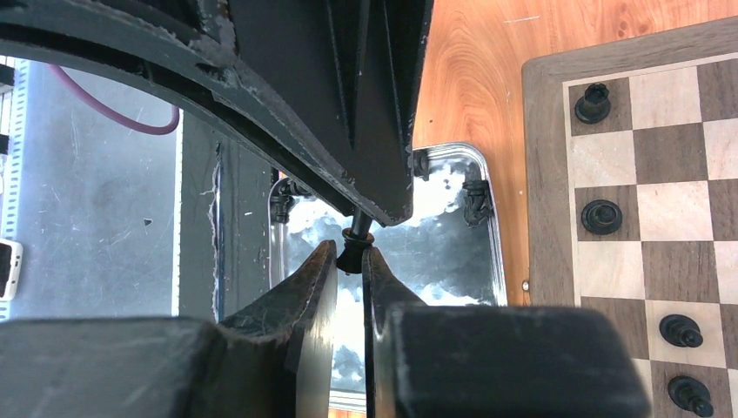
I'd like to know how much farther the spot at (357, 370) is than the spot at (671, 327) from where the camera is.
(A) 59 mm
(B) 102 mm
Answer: B
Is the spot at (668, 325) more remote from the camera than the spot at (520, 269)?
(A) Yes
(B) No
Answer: B
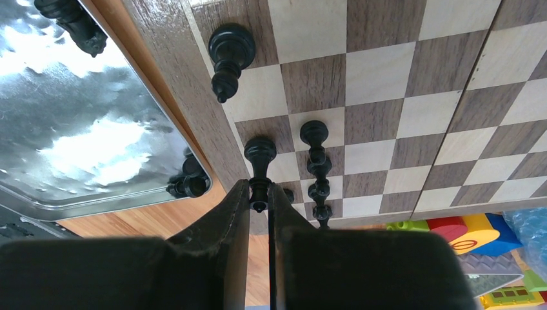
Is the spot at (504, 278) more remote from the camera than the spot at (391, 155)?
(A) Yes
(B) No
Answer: A
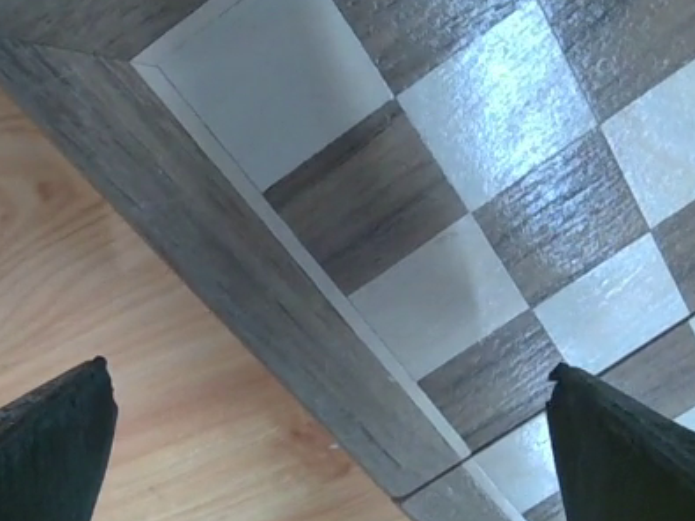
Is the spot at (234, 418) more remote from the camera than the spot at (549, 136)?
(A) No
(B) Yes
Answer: B
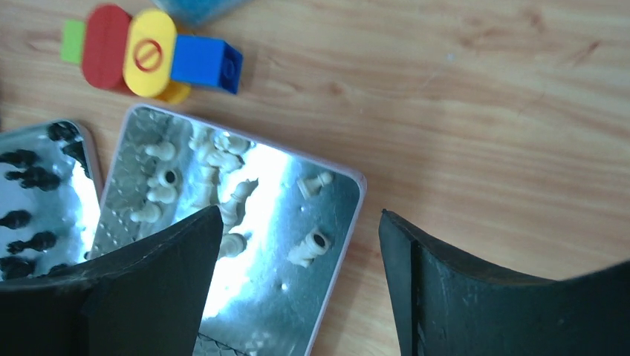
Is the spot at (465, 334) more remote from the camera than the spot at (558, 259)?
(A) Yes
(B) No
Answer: B
